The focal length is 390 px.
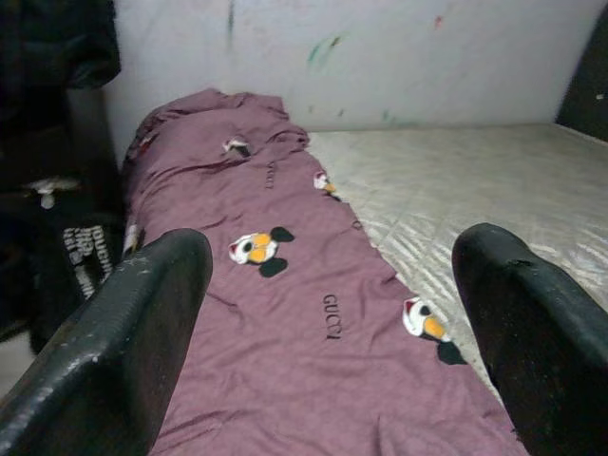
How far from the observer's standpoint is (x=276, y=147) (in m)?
1.112

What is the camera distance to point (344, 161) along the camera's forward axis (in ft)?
3.882

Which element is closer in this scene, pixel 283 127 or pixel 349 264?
pixel 349 264

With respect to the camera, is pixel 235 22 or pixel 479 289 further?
pixel 235 22

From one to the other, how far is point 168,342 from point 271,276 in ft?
2.008

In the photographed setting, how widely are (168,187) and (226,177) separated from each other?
14.1cm

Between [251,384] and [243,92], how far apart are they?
1.005 m

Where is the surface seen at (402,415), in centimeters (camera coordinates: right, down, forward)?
(11.8, 23.1, 47.2)

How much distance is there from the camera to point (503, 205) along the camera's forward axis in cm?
100.5

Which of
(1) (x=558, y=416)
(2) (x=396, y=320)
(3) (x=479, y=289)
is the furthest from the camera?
(2) (x=396, y=320)

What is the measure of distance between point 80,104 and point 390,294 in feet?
2.676

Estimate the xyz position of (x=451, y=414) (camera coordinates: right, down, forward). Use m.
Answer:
(0.179, 0.229, 0.472)

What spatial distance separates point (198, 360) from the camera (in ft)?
1.730

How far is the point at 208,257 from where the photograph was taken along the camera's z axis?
0.104 metres

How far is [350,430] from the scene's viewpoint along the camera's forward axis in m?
0.454

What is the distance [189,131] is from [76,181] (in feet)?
1.032

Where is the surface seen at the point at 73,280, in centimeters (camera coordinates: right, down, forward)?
(-57.5, 13.0, 95.0)

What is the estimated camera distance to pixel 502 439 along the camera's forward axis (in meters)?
0.445

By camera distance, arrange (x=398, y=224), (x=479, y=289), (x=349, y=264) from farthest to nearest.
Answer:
(x=398, y=224)
(x=349, y=264)
(x=479, y=289)

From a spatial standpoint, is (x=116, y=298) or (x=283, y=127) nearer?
(x=116, y=298)

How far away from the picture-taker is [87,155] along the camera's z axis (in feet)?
3.068

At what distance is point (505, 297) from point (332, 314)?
21.57 inches

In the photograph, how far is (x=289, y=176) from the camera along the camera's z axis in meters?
1.001
